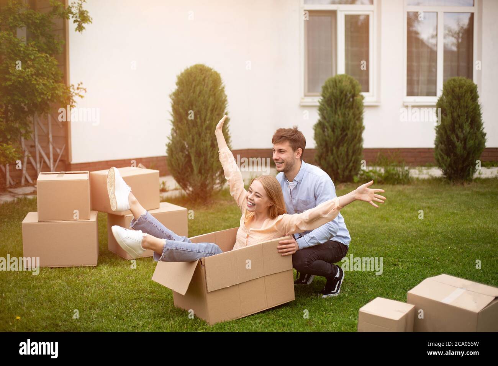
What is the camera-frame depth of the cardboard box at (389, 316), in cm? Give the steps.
Edge pixels: (358, 314), (414, 314)
Physical size across the view ≈ 31.2 cm
Apparent size = 414 − 358 = 56 px
Focal length ≈ 510 px
Distance from the camera = focal length × physical size ÷ apparent size = 510 × 31.2 ÷ 56 = 284.1 cm
